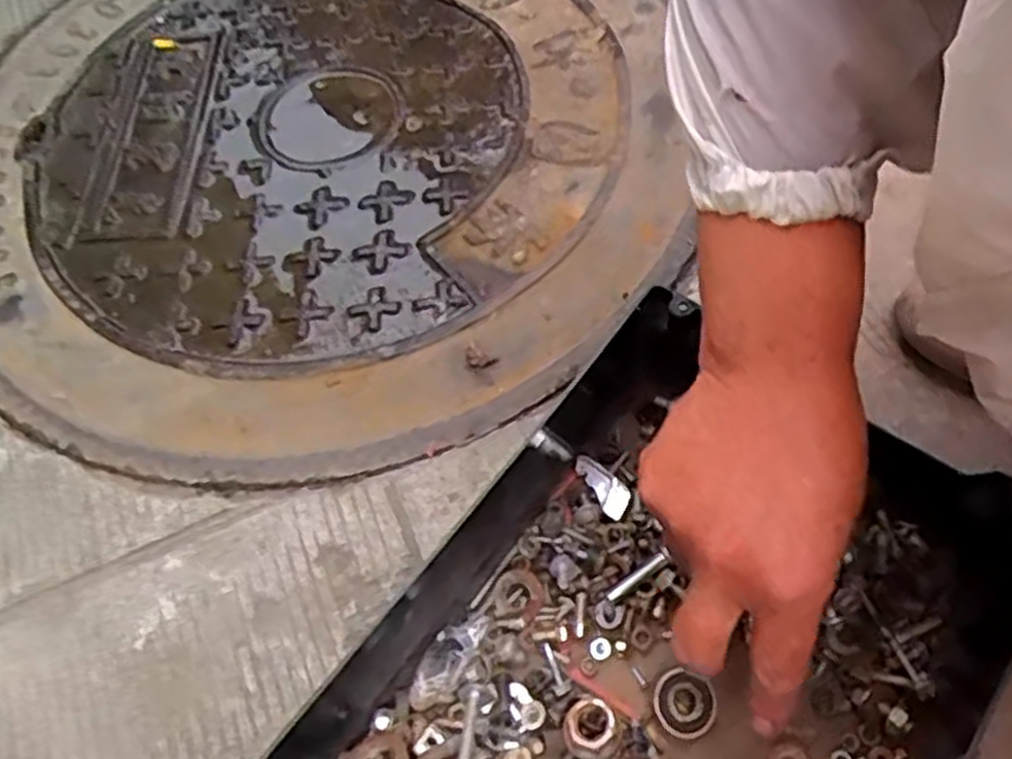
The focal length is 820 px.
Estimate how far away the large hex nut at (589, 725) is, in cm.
37.5
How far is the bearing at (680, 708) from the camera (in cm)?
38.2
